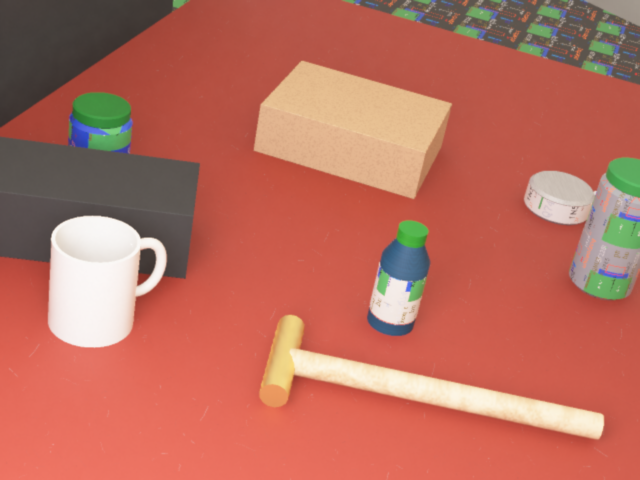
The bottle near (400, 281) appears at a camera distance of 1.110 metres.
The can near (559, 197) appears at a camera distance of 1.391 metres.
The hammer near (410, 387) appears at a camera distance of 1.048 metres.
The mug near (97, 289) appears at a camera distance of 1.016 metres.
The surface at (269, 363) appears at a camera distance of 1.042 metres.
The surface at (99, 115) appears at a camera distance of 1.241 metres.
